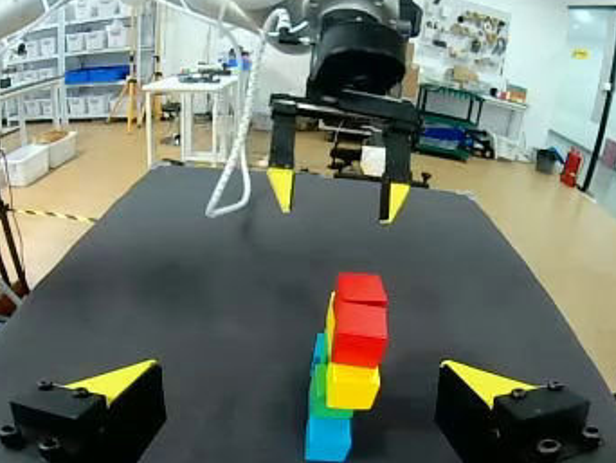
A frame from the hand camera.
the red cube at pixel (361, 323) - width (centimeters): 3.1
